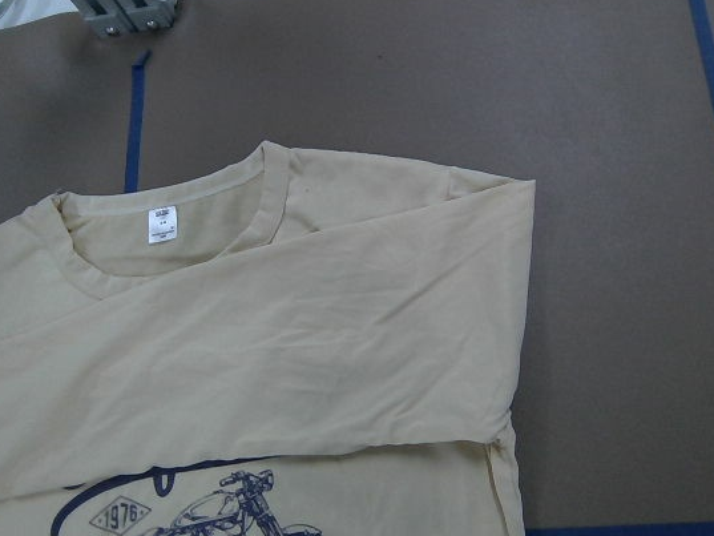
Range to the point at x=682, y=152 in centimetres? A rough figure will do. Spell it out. Thirty-eight centimetres
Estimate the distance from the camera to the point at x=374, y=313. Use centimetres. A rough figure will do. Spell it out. Thirty-eight centimetres
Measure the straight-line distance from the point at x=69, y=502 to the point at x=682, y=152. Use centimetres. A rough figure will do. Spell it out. Forty-four centimetres
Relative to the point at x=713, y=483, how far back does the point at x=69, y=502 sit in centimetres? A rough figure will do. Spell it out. Six centimetres
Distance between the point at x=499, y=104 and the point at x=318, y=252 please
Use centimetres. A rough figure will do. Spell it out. Sixteen centimetres
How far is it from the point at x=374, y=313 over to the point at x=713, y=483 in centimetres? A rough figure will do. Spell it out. Twenty-one centimetres
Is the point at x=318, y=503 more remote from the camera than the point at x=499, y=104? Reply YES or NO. NO
